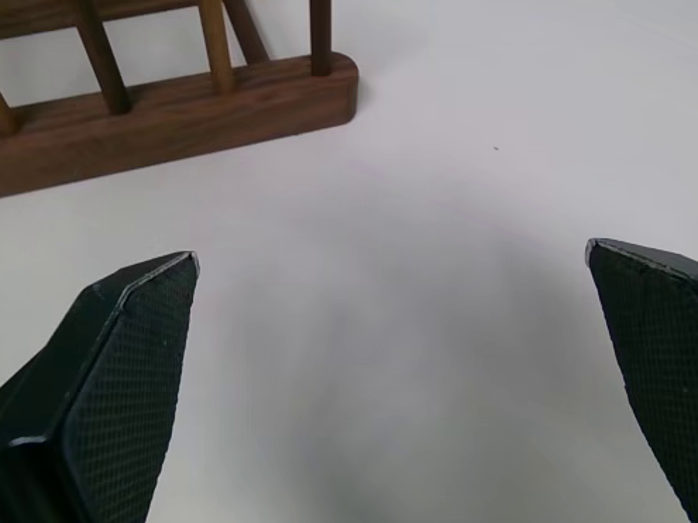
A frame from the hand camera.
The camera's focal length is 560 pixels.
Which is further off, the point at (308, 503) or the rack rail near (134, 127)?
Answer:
The rack rail near (134, 127) is further away.
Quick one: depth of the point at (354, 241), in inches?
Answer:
I'd estimate 7.2 inches.
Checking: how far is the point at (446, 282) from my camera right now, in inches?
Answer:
I'd say 6.8 inches.
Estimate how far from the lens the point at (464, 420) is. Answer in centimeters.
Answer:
Close to 15.1 centimeters.
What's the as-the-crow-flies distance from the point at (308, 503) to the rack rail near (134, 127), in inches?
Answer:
Around 5.2 inches, point to point.
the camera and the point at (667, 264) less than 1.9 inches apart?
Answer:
No.
